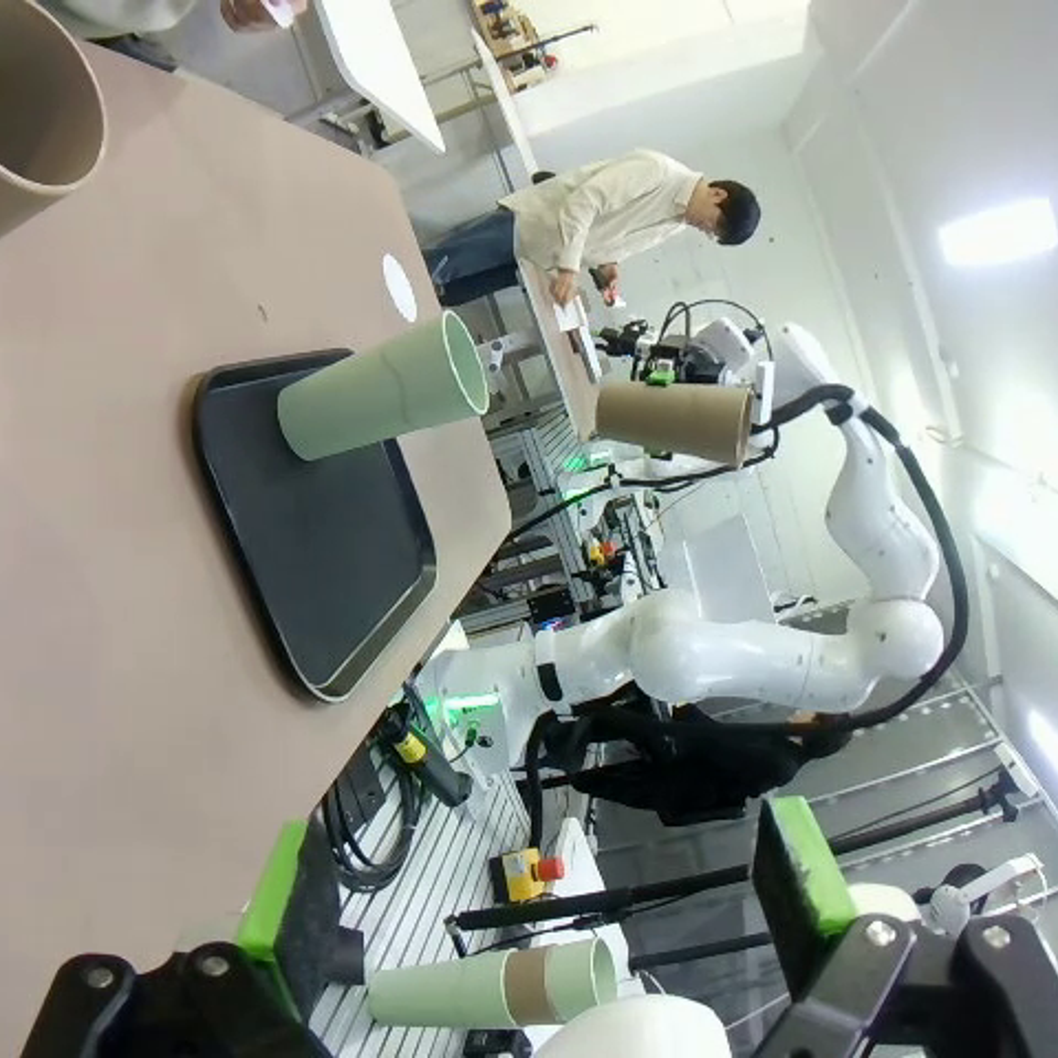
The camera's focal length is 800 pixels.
What's the distance to the black tray from the camera position? Round it. Spell it out.
Answer: Sixty-six centimetres
How wide does the hand have to open to take the tan cup @ (693, 419)? Round it. Spell it out.
Answer: Seven centimetres
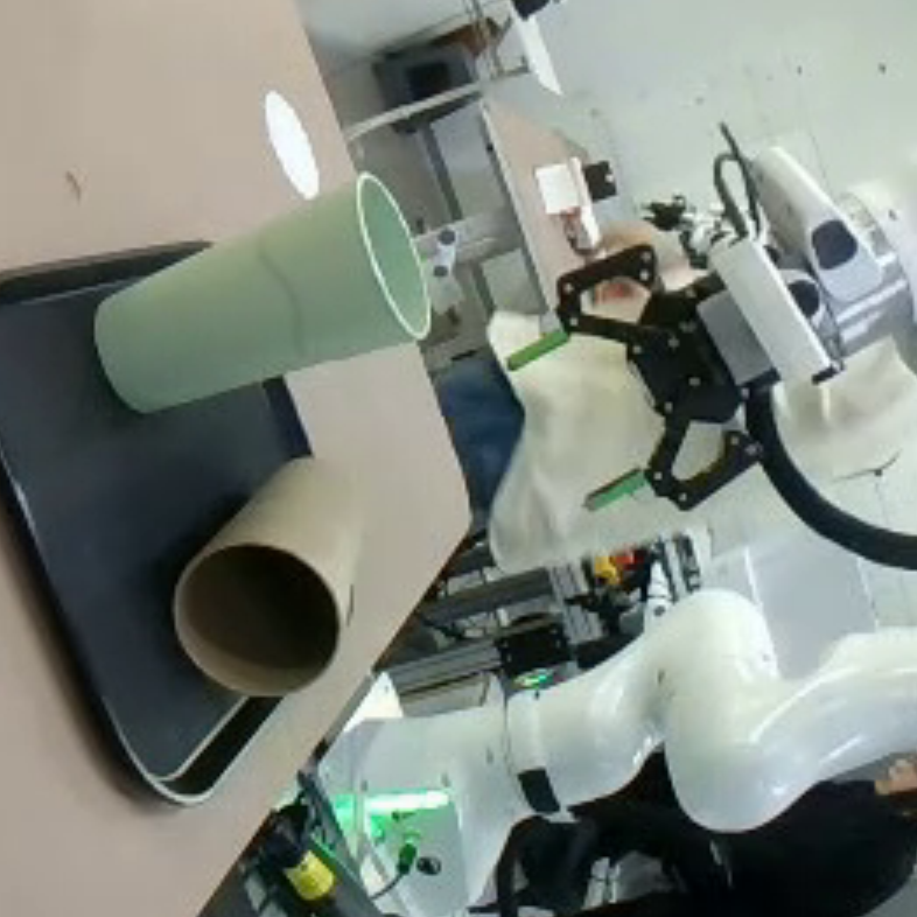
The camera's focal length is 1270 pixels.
What's the distance to the black tray from the camera position? Round it. Spell it out.
Answer: Sixty-one centimetres
How wide does the hand have to open to take the mint cup @ (323, 285)? Round it. Spell it out.
Answer: Seven centimetres
